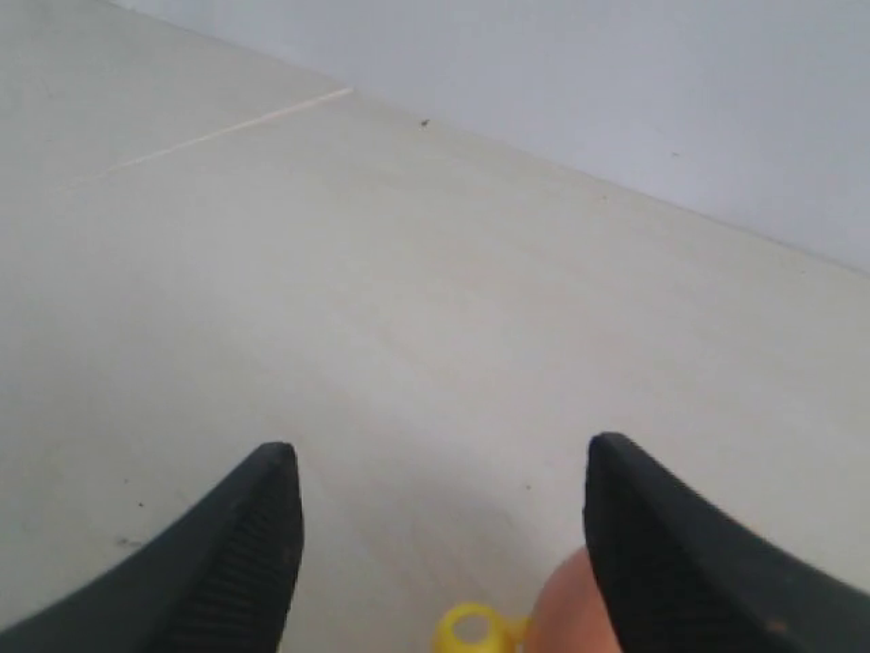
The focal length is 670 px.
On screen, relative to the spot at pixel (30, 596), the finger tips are higher.
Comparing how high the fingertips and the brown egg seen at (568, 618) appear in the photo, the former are higher.
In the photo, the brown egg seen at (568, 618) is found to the right of the gripper.
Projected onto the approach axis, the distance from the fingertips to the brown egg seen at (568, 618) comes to 2.0 centimeters.
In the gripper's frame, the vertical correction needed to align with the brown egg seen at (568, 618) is 5.1 centimeters down.
